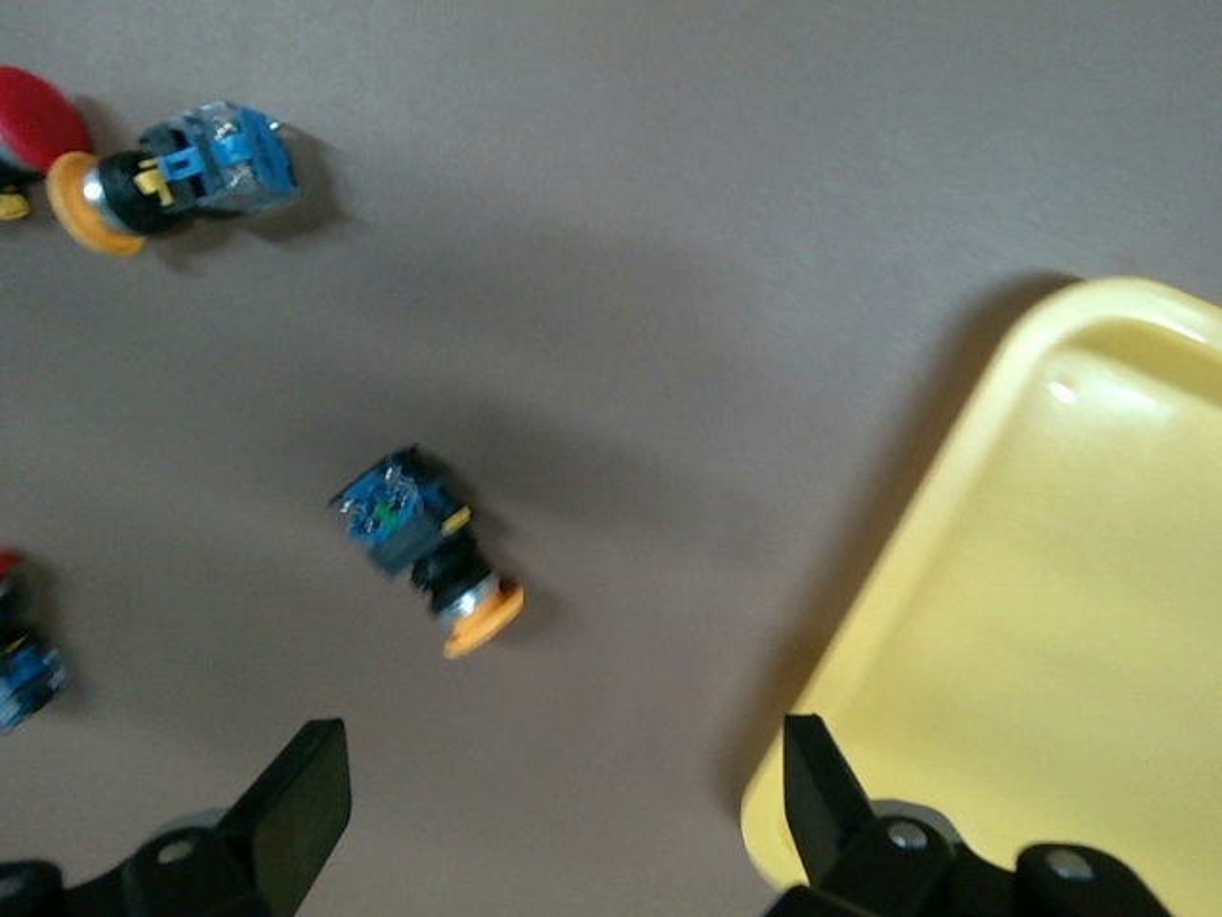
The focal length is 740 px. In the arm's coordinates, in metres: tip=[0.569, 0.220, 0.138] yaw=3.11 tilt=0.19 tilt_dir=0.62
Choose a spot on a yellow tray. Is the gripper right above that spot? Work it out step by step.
Yellow tray: at (1016, 679)
Going straight down, the gripper lands at: (637, 526)
Error right in the picture ≈ 0.155 m
Error up in the picture ≈ -0.061 m
Picture right, in the arm's axes = (cos(yaw), sin(yaw)) = (cos(3.11), sin(3.11)) = (-1.000, 0.032)
Picture up, in the arm's axes = (-sin(yaw), cos(yaw)) = (-0.032, -1.000)
Move = error right × picture right + error up × picture up = 0.155 × (-1.000, 0.032) + (-0.061) × (-0.032, -1.000) = (-0.153, 0.066) m
New position = tip + move = (0.569, 0.220) + (-0.153, 0.066) = (0.416, 0.286) m
Length of the move = √((-0.153)² + 0.066²) = 0.167 m
Lined up (within 0.02 m)? 0.167 ≥ 0.02, so no
